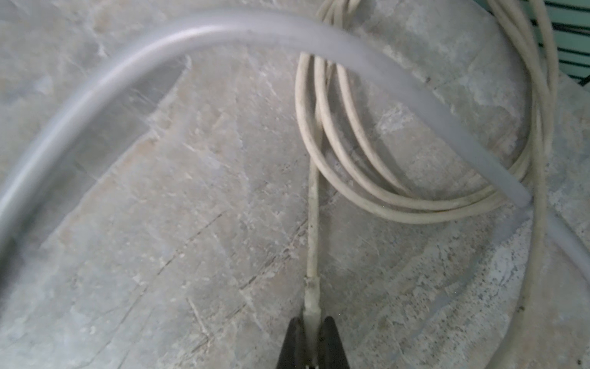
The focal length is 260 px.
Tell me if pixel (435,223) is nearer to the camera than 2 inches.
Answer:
no
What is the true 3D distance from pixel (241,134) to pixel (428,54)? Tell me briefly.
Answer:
Around 3.4 inches, point to point.
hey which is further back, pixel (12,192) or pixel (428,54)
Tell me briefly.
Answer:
Pixel (428,54), I'd say.
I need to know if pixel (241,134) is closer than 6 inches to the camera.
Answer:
yes
